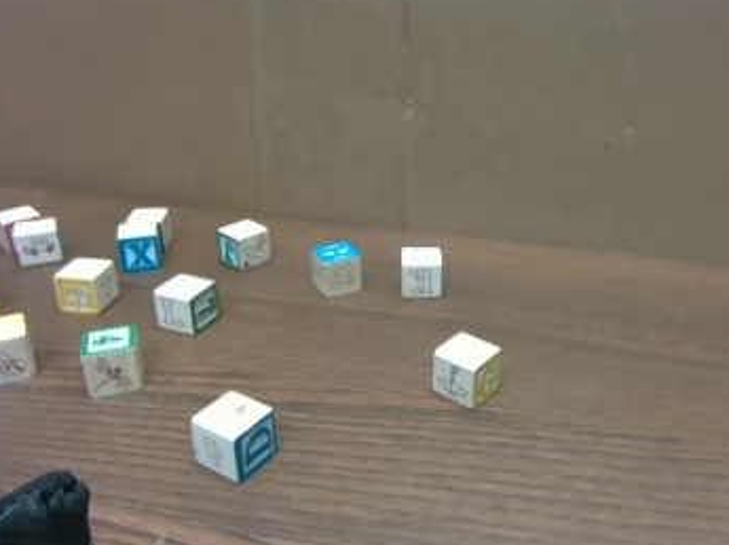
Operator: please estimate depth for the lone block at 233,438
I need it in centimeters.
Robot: 33.6 centimeters
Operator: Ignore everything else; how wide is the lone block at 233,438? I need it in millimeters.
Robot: 45 millimeters
